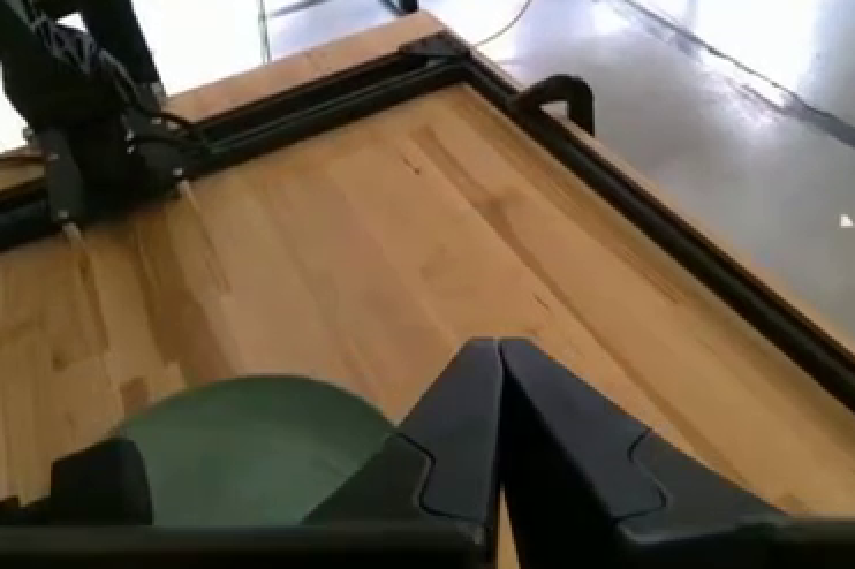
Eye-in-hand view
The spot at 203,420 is two centimetres above the table.
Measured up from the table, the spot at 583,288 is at zero centimetres.
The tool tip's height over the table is thirty-three centimetres.
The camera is forty-two centimetres above the table.
